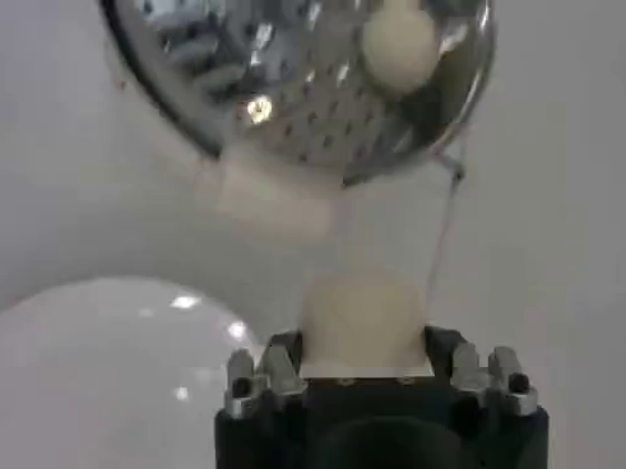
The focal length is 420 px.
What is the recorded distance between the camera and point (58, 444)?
1.259 feet

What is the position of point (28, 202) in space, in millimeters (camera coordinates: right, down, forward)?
(-253, -29, 388)

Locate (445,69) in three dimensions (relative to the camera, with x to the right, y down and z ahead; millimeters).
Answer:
(115, -143, 354)

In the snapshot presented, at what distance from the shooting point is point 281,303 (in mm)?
478

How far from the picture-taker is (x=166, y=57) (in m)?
0.295

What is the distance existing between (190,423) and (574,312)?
0.629 metres

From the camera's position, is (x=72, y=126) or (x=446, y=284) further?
(x=446, y=284)

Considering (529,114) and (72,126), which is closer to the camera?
(72,126)

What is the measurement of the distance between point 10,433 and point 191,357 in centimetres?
15.4

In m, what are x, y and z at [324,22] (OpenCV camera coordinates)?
(0.010, -0.177, 0.349)

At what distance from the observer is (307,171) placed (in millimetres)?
281

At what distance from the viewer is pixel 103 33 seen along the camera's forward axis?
41.9cm

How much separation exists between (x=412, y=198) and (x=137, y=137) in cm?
34.0

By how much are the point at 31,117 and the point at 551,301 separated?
73.3 centimetres

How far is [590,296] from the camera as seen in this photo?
27.34 inches

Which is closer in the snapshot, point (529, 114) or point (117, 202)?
point (117, 202)

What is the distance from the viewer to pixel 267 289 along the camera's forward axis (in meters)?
0.472

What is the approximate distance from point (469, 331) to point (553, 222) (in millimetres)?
255

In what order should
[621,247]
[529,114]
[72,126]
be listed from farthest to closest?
1. [621,247]
2. [529,114]
3. [72,126]

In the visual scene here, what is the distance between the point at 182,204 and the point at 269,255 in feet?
0.351

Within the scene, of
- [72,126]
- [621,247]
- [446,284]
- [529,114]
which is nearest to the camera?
[72,126]

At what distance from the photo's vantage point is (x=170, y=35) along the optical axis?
0.974ft

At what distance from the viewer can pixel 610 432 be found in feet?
2.287
